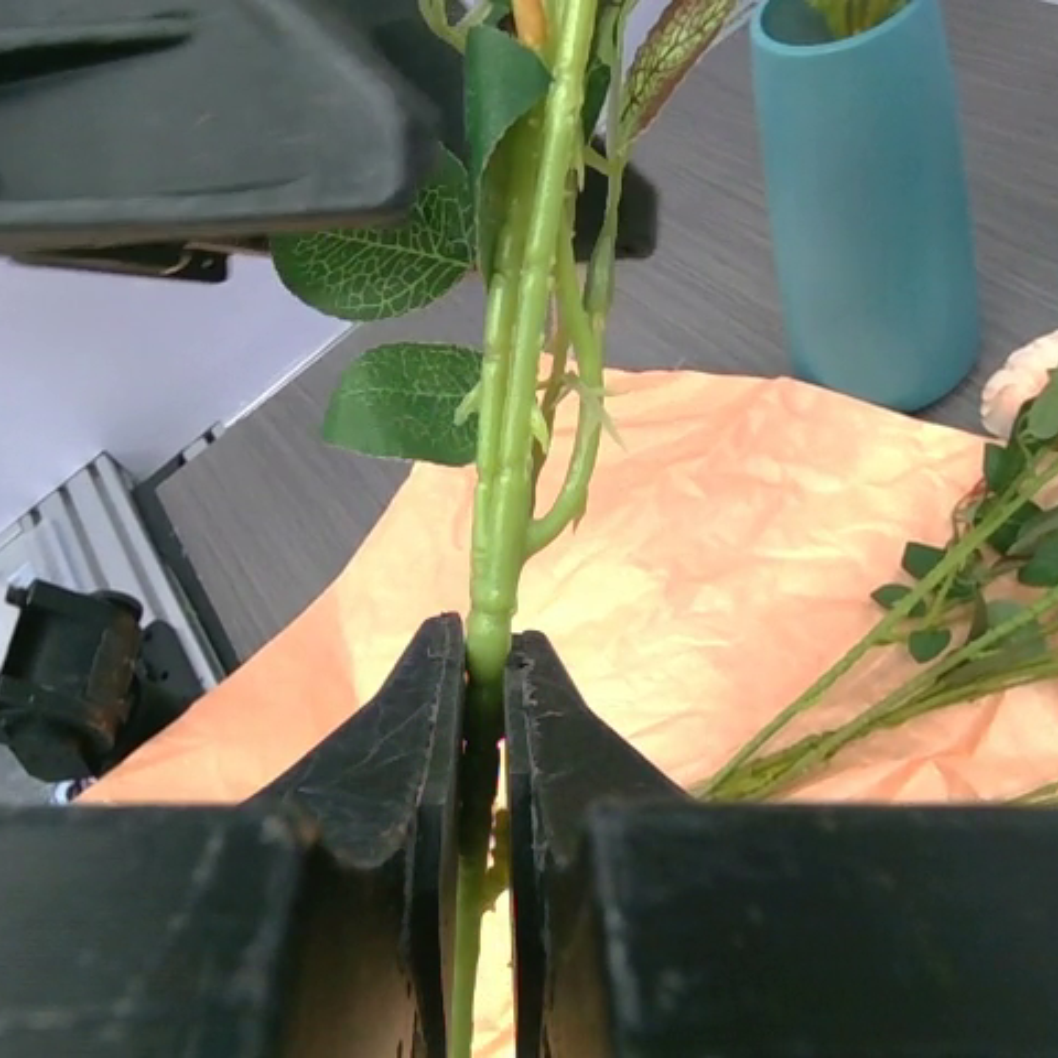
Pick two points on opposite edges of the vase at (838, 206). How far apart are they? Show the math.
Real size ≈ 8.5 cm
Edge pixels: (768, 214), (965, 192)
Apparent size = √((965 − 768)² + (214 − 192)²) = 198 px
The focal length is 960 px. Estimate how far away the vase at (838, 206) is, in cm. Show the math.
Depth = focal length × real size ÷ apparent size = 960 × 8.5 ÷ 198 = 41.2 cm
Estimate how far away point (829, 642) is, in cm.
46.1
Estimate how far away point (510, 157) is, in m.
0.120
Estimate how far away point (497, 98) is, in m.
0.114
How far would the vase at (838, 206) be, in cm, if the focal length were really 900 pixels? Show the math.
Depth = focal length × real size ÷ apparent size = 900 × 8.5 ÷ 198 = 38.6 cm
